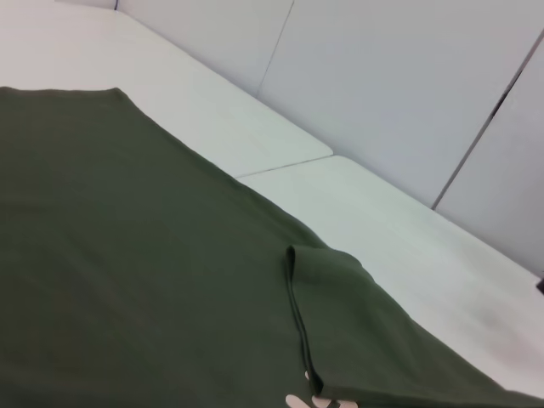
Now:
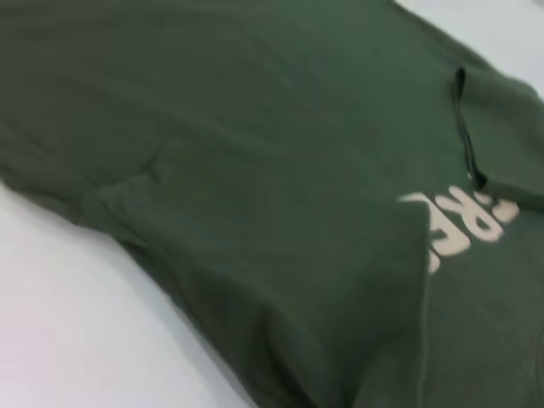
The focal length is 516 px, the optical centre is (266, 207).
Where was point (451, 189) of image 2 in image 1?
[288, 399]
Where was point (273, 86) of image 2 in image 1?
[84, 291]
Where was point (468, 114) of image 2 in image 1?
[301, 296]
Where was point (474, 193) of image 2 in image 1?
[312, 399]
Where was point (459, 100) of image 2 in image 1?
[291, 280]
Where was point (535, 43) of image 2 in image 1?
[358, 204]
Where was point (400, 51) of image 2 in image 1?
[232, 227]
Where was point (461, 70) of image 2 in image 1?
[291, 248]
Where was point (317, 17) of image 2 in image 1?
[143, 196]
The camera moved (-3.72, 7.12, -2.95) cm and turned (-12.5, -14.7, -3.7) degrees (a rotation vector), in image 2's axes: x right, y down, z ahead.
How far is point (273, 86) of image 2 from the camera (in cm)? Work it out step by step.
In image 1: (84, 291)
Lens distortion: small
With the camera's turn undone = (84, 291) rotated by (12.5, 14.7, 3.7) degrees = (224, 169)
Parallax in y = 169 - 86 = 83 px
Pixels from centre = 169 - 207 = -38 px
Depth = (focal length × move down - pixels from centre × move ahead) / parallax = (516 × 7.12 - (-38) × (-2.95)) / 83 = (3673.92 - 112.1) / 83 = 3561.82 / 83 = 42.9 cm
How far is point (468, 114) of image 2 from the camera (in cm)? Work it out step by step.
In image 1: (301, 296)
Lens distortion: small
With the camera's turn undone = (301, 296) rotated by (12.5, 14.7, 3.7) degrees = (436, 190)
Parallax in y = 190 - 114 = 76 px
Pixels from centre = 190 - 207 = -17 px
Depth = (focal length × move down - pixels from centre × move ahead) / parallax = (516 × 7.12 - (-17) × (-2.95)) / 76 = (3673.92 - 50.15) / 76 = 3623.77 / 76 = 47.7 cm
